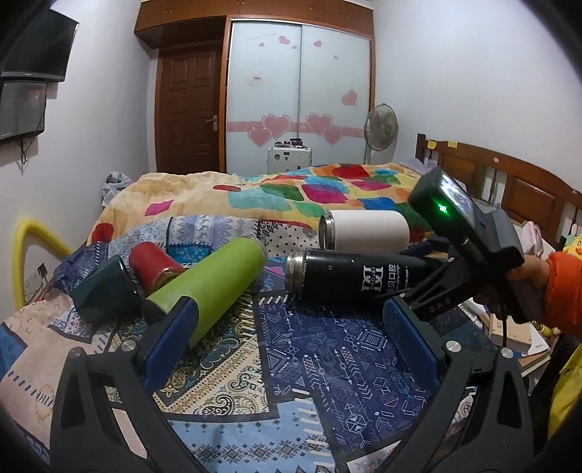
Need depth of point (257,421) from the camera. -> 0.13 metres.
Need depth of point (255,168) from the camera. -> 2.08 metres.
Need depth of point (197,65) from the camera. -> 1.93 metres.
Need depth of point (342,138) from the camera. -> 2.10 metres.
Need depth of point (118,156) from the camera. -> 1.50 metres.
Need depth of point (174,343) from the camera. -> 0.08 metres.
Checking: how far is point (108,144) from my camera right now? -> 1.31 metres.
